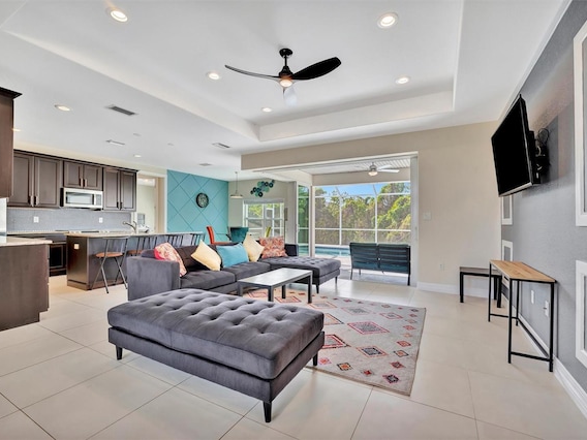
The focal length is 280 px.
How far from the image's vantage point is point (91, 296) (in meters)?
4.45

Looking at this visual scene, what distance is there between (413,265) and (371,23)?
384 centimetres

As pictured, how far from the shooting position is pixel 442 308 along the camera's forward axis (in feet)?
12.1

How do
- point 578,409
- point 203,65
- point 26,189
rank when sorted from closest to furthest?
point 578,409 < point 203,65 < point 26,189

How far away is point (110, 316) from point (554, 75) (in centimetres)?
408

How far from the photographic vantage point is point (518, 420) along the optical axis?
5.20ft

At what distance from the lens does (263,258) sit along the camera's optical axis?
5.35 meters

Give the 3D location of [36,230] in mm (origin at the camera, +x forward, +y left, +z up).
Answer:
(6272, 5381, -228)

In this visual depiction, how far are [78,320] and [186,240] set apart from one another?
3990 millimetres

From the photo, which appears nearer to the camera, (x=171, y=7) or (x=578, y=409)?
(x=578, y=409)

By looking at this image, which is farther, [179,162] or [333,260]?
[179,162]

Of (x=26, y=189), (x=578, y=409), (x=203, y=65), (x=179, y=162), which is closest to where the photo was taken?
(x=578, y=409)

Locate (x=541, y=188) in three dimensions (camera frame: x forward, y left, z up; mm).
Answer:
(2518, -2288, 291)

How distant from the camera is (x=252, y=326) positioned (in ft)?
6.18

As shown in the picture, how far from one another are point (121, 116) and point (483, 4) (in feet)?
14.6

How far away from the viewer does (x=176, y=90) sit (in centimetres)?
387

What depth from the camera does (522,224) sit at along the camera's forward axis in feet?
10.0

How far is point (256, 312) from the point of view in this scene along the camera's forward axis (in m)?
2.19

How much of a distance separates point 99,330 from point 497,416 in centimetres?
354

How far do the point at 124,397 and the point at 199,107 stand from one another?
3625 mm

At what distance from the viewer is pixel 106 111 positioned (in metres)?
4.04

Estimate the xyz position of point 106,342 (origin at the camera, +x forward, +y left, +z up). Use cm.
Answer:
(275, 173, -115)

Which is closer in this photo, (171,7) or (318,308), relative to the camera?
(171,7)
